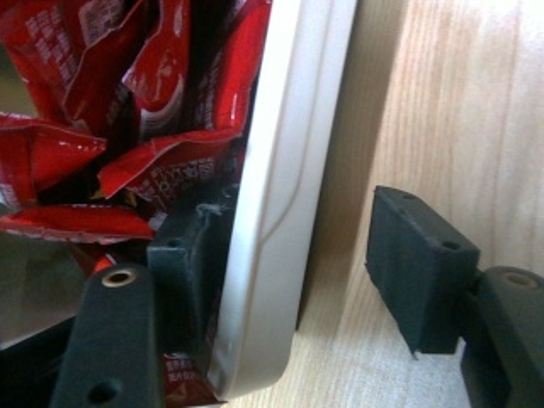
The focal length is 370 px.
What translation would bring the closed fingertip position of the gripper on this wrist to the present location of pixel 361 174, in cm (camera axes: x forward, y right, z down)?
(1.6, 2.4, -1.7)

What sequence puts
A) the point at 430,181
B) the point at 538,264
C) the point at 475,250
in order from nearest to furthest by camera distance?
the point at 475,250
the point at 538,264
the point at 430,181

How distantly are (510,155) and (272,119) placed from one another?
0.205ft

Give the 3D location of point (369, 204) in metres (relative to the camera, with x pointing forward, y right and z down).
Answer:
(0.126, 0.033, 0.000)

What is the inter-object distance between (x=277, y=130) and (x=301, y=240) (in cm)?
3.0

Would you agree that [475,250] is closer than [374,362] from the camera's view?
Yes

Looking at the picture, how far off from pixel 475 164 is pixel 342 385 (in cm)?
8.7

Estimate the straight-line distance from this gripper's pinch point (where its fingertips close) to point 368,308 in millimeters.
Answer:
40

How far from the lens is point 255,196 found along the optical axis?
82mm

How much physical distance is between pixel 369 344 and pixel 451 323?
5.5cm

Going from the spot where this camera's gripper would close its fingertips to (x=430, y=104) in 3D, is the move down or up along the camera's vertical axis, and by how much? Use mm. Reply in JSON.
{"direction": "up", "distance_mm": 36}

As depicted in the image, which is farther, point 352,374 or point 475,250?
point 352,374

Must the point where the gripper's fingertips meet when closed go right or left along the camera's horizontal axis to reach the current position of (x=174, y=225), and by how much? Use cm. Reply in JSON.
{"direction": "left", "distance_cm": 2.9}

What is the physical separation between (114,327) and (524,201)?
96 mm

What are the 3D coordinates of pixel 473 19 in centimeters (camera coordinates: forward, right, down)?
(10.3, 5.6, -5.1)

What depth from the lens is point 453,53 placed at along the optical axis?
107 mm

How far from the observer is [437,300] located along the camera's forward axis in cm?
7.2

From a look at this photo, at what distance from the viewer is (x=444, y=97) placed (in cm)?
10.8

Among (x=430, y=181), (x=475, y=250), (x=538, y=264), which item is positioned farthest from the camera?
(x=430, y=181)

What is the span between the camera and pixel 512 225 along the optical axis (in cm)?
9.4

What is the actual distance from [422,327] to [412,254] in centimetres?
1.5

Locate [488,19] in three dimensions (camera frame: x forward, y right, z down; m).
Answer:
(0.100, 0.058, -0.050)

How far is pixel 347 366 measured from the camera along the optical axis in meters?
0.130

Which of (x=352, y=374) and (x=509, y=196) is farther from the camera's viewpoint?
(x=352, y=374)

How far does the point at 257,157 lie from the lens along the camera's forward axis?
0.270 feet

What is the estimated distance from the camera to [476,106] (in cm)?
10.1

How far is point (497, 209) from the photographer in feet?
0.318
